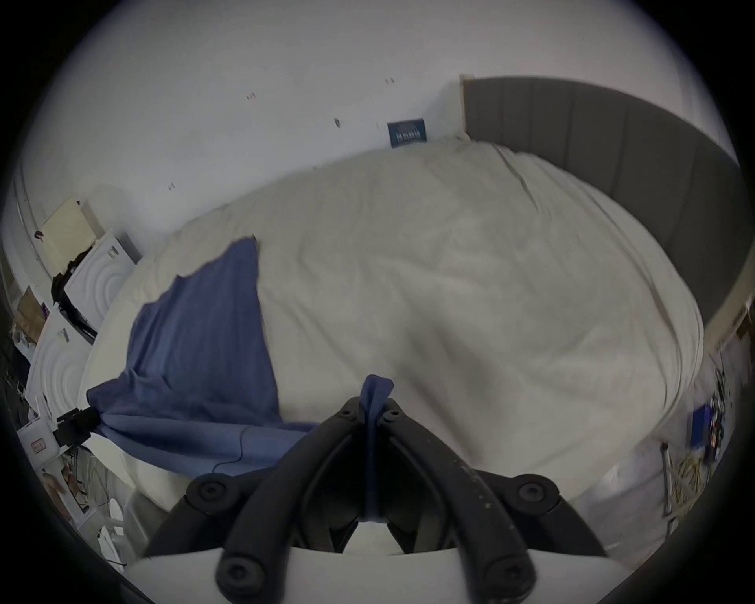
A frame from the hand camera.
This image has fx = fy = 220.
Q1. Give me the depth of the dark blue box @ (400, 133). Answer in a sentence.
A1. The z-distance from the camera to the dark blue box @ (400, 133) is 32.7 inches.

